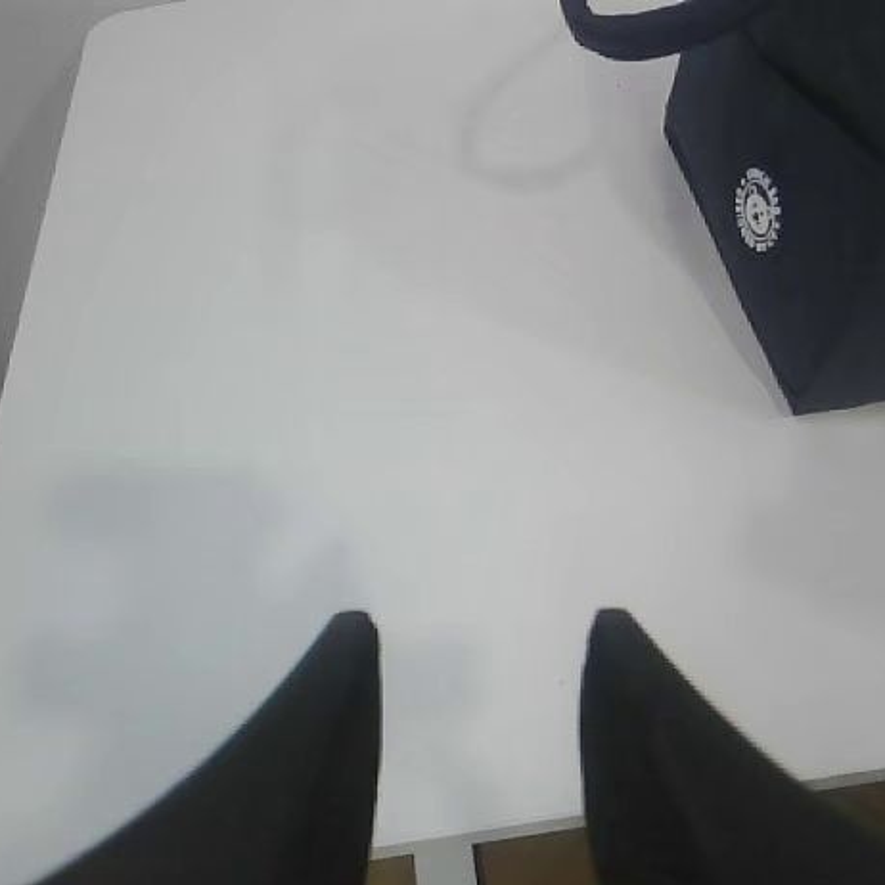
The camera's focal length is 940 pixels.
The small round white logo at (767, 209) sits 0.294 m from the gripper's fingertips.
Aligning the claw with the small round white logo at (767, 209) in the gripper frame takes 0.113 m right and 0.024 m up.
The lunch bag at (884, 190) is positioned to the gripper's right.
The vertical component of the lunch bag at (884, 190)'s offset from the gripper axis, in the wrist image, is 0.038 m up.
